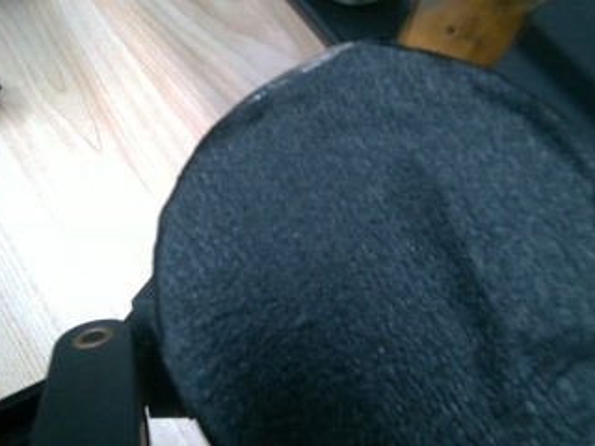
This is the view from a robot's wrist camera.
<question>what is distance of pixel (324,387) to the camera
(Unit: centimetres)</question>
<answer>About 5.9 cm from the camera.</answer>
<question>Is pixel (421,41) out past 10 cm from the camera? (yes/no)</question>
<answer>Yes</answer>
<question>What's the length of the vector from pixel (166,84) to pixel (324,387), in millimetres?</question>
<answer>They're about 262 mm apart.</answer>
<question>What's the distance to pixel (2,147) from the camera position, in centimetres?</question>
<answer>Estimated at 25.5 cm.</answer>
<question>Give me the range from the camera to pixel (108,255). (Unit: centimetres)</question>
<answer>24.1 cm from the camera.</answer>
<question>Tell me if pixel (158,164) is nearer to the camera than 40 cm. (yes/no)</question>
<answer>Yes</answer>
